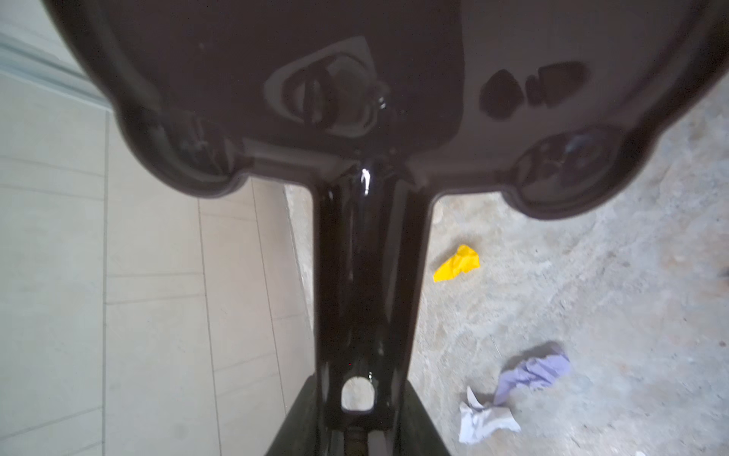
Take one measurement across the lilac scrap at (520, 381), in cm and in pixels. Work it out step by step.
True size ≈ 9.1 cm
Edge pixels: (494, 394), (568, 358)
Apparent size = √((568 − 494)² + (394 − 358)²) = 82 px
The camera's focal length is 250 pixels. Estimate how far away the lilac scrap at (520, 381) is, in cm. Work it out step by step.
Depth = focal length × true size ÷ apparent size = 250 × 9.1 ÷ 82 = 27.7 cm
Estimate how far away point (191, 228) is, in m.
0.47
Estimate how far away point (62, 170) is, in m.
0.36
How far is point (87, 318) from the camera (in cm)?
33.7
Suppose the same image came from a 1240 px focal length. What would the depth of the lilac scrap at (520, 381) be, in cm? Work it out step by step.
Depth = focal length × true size ÷ apparent size = 1240 × 9.1 ÷ 82 = 137.6 cm
